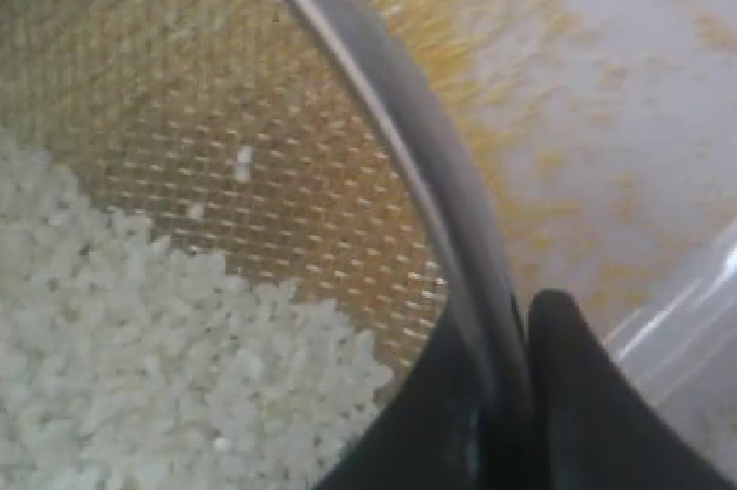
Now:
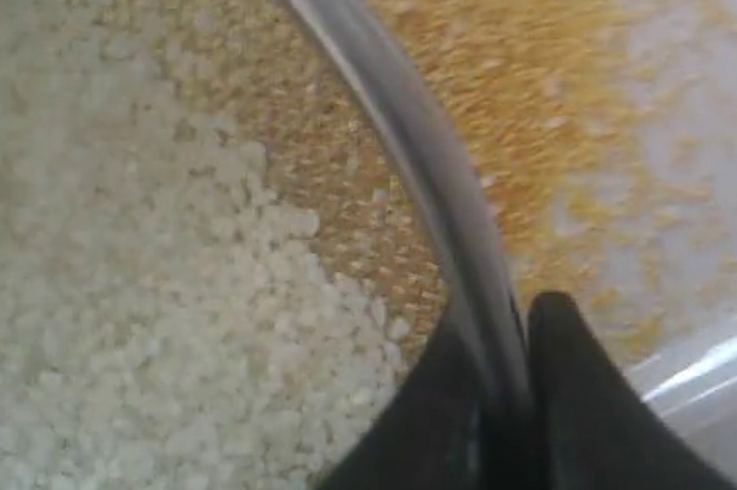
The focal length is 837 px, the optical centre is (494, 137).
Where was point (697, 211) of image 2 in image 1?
[573, 223]
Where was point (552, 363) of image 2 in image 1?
on the gripper
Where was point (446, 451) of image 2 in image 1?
on the gripper
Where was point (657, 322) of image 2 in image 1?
hidden
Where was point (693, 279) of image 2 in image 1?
[587, 291]
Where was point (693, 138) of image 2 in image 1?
[552, 152]
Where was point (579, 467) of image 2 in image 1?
on the gripper
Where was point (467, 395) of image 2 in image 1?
on the gripper
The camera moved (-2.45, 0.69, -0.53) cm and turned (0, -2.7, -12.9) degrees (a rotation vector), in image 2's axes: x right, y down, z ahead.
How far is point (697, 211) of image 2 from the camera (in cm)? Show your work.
Match in image 1: (573, 223)
Lens distortion: small
Corrected for the turn = (573, 223) rotated by (0, 2.7, 12.9) degrees = (591, 243)
Shift in x = 591 - 697 = -106 px
Pixels from centre = 591 - 494 = 97 px
Depth = (focal length * move right - pixels from centre * move ahead) / shift = (837 * (-2.45) - 97 * (-0.53)) / (-106) = (-2050.65 - (-51.41)) / (-106) = -1999.24 / (-106) = 18.9 cm
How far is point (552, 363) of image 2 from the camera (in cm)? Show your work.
Match in image 1: it moves with the camera, so can't triangulate
Depth ~ 9.4 cm
